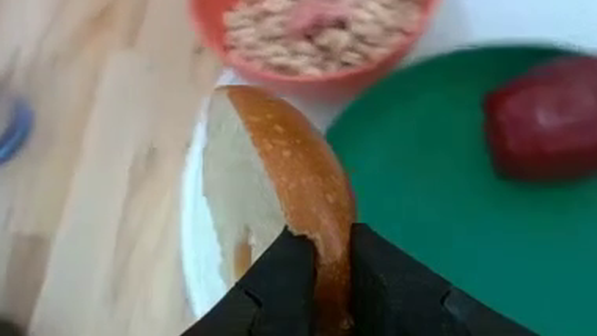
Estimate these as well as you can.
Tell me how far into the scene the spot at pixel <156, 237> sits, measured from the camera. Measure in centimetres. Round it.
Looks like 33 centimetres.
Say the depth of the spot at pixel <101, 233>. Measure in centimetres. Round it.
Approximately 34 centimetres.
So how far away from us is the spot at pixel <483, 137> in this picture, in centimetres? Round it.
I'd say 31 centimetres.
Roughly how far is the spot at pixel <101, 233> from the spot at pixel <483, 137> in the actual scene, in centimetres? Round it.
Roughly 25 centimetres.
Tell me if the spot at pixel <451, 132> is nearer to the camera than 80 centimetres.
yes
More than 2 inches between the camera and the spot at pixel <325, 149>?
yes
